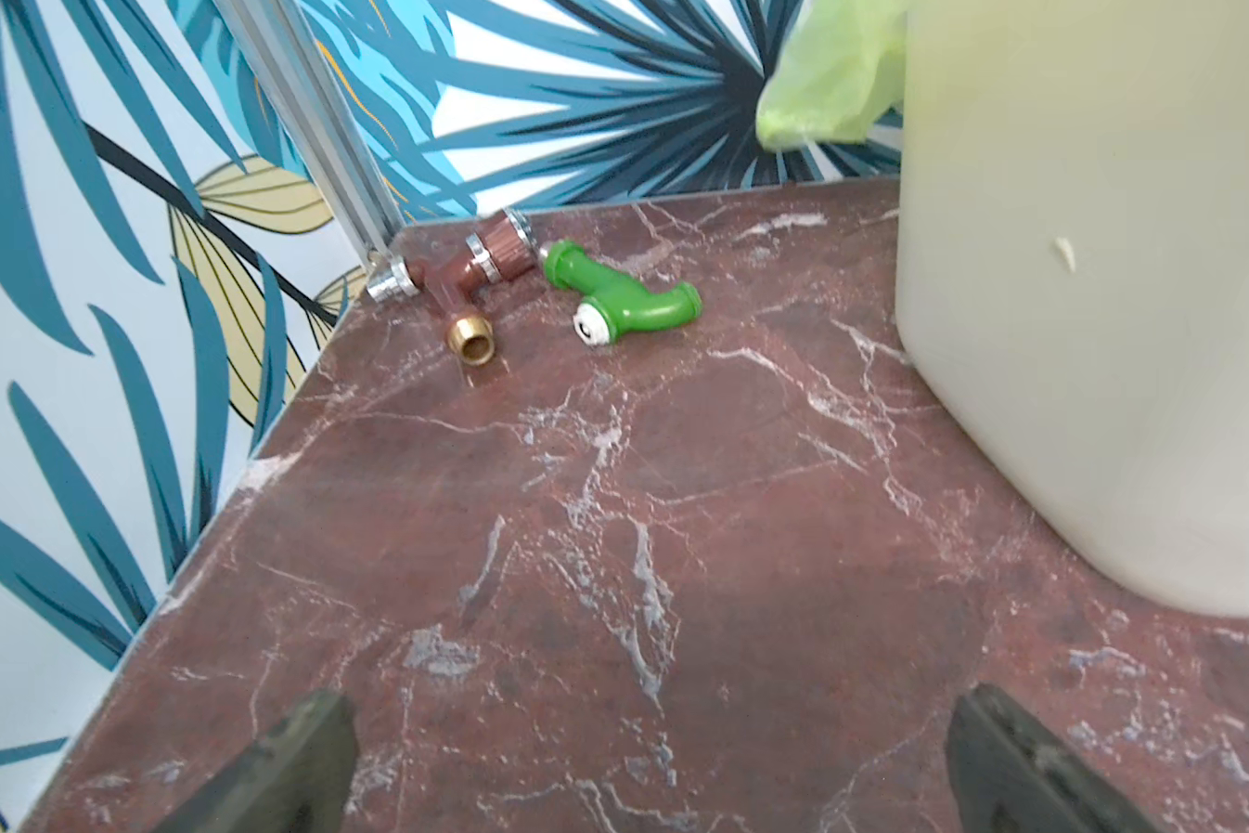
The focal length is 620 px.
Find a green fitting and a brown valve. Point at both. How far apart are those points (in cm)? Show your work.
Green fitting: pixel (617, 307), depth ≈ 33.2 cm
Brown valve: pixel (499, 257), depth ≈ 37.7 cm
Offset across the image ≈ 8.0 cm
Depth offset = 37.7 - 33.2 = 4.5 cm
Straight-line distance = sqrt(offset across the image^2 + depth offset^2) = sqrt(8.0^2 + 4.5^2) = 9.2 cm
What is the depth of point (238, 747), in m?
0.23
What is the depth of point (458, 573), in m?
0.27
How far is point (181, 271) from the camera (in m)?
0.36
